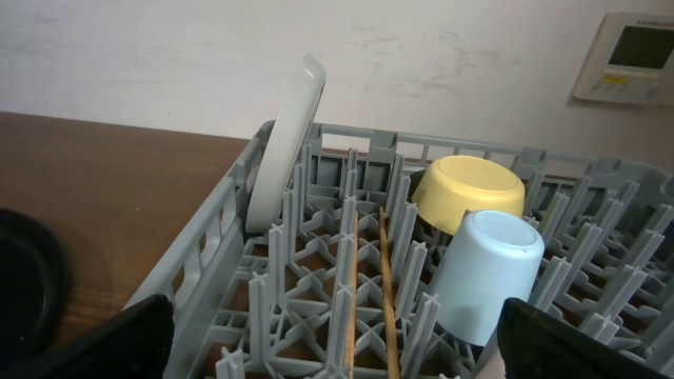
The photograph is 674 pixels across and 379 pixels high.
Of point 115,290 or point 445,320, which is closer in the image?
point 445,320

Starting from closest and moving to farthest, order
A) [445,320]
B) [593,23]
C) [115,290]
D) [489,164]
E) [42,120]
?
[445,320]
[115,290]
[489,164]
[593,23]
[42,120]

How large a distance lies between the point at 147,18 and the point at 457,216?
1.819ft

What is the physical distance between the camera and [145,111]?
0.62m

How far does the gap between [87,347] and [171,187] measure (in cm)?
43.5

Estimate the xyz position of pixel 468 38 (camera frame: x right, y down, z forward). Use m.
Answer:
(0.206, -0.231, 0.522)

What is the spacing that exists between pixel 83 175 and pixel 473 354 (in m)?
0.52

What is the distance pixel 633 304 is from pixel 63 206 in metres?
0.63

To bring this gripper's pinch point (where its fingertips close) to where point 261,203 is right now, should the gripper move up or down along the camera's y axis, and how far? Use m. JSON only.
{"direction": "up", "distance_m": 0.022}

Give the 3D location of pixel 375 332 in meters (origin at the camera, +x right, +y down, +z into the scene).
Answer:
(0.032, 0.112, 0.264)

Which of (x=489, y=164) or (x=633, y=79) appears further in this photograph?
(x=633, y=79)

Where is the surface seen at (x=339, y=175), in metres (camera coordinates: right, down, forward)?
(0.008, -0.018, 0.463)

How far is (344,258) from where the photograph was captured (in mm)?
261

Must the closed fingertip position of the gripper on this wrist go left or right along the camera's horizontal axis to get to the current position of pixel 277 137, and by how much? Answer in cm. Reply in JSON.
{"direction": "left", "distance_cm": 4.3}

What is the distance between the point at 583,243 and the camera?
36.5 centimetres

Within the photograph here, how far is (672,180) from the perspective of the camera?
0.39m

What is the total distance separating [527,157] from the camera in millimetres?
432

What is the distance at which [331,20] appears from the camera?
20.65 inches

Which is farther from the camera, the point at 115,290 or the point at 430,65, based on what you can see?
the point at 430,65

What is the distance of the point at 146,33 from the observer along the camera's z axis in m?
0.55

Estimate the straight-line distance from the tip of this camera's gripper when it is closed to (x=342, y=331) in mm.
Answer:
139

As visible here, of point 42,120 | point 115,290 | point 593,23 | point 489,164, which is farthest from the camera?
point 42,120

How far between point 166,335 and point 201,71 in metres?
0.57

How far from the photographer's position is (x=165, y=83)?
0.59m

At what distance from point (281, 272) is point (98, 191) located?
0.32 metres

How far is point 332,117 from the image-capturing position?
60.2 centimetres

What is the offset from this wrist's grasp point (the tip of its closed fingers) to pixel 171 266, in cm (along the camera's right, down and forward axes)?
(-9.6, 1.2, 10.7)
